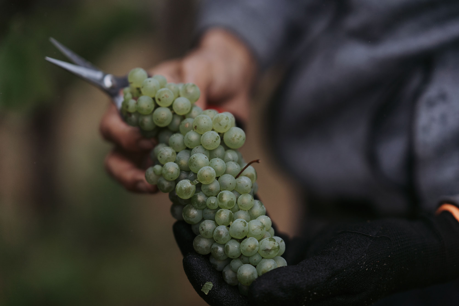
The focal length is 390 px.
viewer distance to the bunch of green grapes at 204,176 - 8.7 inches
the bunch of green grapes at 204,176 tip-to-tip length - 5.6 inches
